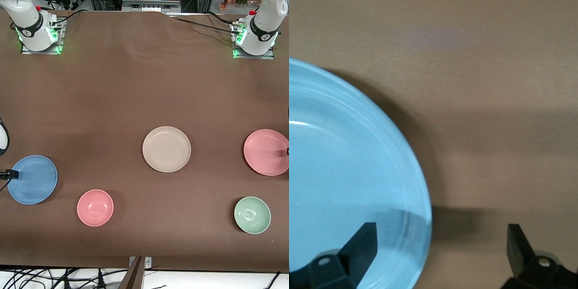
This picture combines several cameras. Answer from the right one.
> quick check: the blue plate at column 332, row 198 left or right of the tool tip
left
